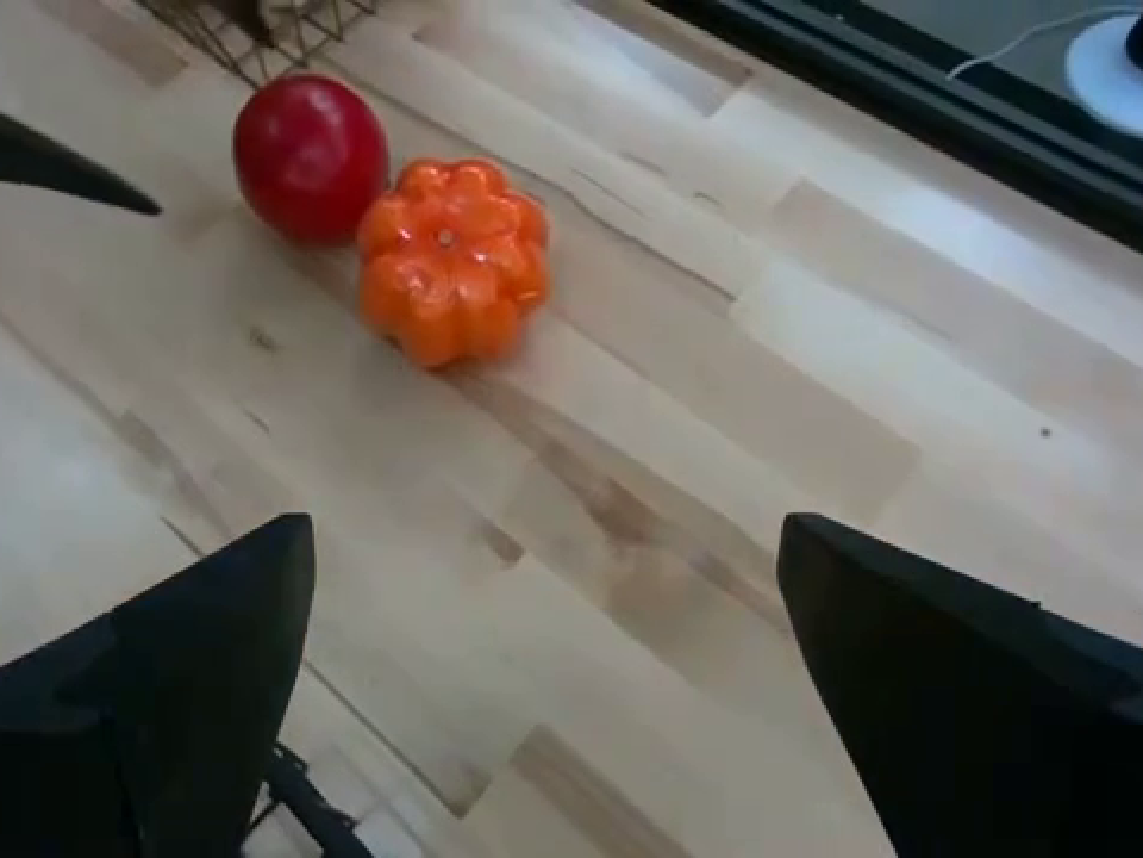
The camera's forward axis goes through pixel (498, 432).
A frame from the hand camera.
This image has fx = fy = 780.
### I need the 3D location of the orange pumpkin in the camera's coordinate frame (x right, y down, z forward). What is it in m?
[-0.015, -0.072, 0.291]

